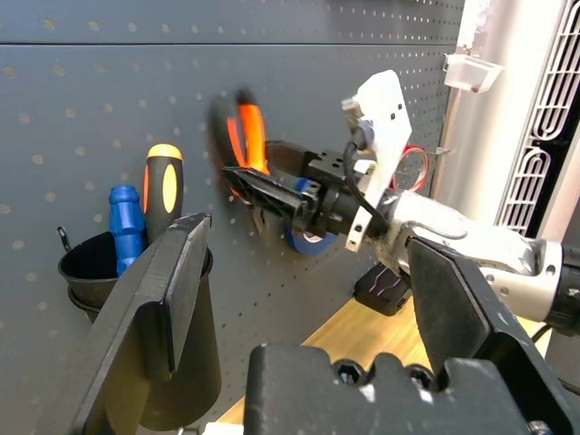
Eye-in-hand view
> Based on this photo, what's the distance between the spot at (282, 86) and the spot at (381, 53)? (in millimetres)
206
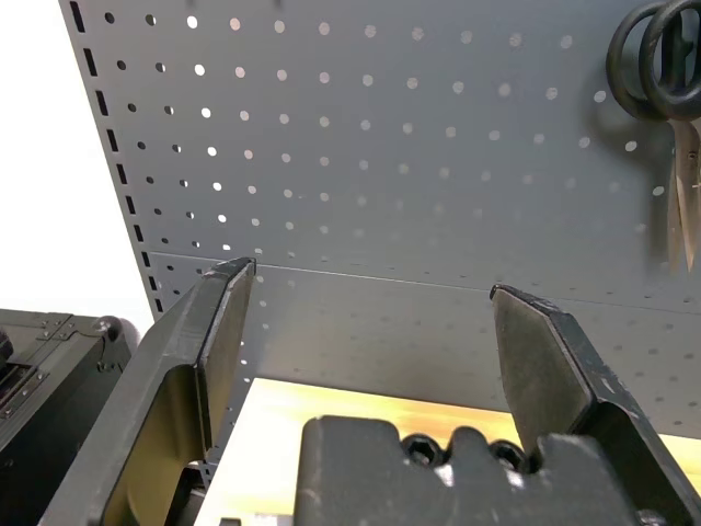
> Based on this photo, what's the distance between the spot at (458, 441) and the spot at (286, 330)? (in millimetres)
291
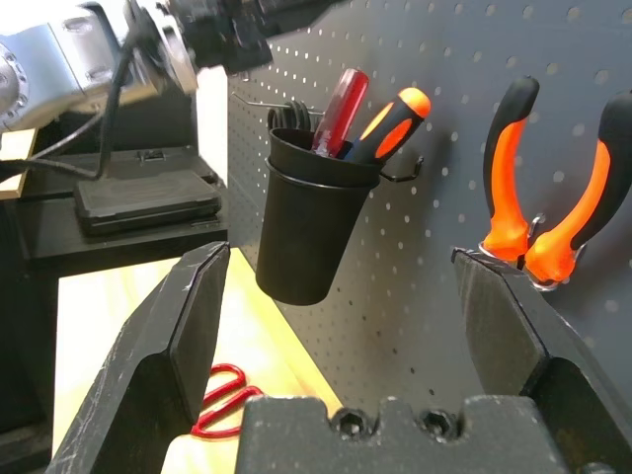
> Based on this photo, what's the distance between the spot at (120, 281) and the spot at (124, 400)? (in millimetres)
605
